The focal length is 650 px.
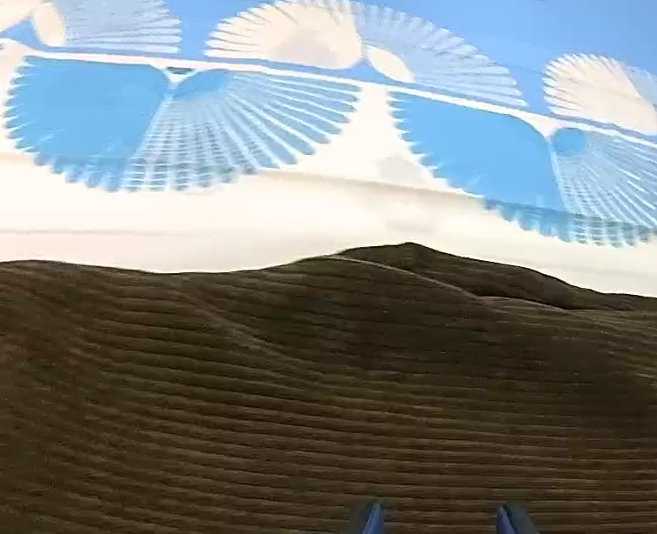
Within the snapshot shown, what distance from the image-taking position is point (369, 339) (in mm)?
324

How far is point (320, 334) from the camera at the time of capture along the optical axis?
1.061ft

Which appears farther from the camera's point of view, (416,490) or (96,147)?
(96,147)

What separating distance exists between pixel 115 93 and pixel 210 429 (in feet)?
0.95

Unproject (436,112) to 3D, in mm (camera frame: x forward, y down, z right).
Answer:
(513, -126, 83)

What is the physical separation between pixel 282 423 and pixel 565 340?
15.9 centimetres

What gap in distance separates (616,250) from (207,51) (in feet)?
1.18

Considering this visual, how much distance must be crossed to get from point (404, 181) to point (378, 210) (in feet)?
0.13

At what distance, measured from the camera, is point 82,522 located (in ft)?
0.79

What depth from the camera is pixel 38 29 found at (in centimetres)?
51.4

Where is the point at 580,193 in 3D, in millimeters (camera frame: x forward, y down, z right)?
(478, -61, 192)

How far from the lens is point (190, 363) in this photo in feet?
0.98

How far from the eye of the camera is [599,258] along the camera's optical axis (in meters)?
0.43

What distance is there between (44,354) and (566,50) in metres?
0.60

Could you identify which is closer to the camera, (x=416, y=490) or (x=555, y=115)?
(x=416, y=490)

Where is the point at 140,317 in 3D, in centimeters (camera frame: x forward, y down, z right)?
(30.4, 2.2, -9.1)

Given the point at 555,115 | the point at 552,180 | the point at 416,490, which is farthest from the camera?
the point at 555,115

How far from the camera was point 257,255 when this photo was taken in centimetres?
37.7

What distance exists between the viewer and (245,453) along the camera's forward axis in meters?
0.28

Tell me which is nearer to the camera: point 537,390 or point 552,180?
point 537,390

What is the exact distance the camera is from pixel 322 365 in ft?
1.04

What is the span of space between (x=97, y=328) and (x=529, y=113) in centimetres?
40.8

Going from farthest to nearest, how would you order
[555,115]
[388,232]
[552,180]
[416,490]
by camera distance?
[555,115], [552,180], [388,232], [416,490]
